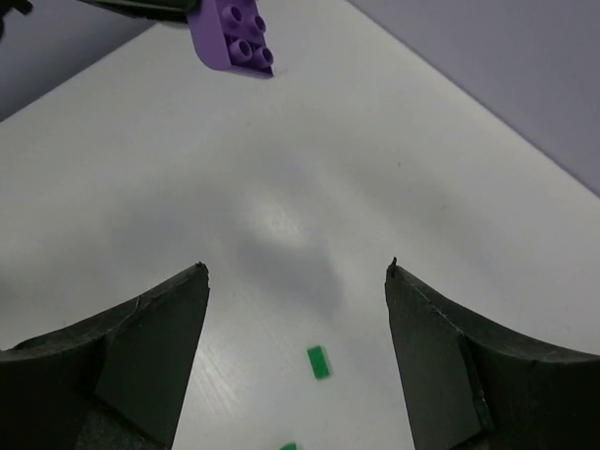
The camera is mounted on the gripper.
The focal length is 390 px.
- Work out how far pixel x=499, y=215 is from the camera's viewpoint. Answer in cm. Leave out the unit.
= 46.1
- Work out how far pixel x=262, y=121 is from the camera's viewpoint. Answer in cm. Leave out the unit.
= 57.0
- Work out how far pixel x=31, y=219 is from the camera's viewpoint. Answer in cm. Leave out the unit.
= 56.6
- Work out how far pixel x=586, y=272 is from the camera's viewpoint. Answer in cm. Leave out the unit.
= 42.1
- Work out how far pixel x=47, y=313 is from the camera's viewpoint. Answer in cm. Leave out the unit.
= 50.4
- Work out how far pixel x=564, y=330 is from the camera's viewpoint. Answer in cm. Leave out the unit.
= 40.2
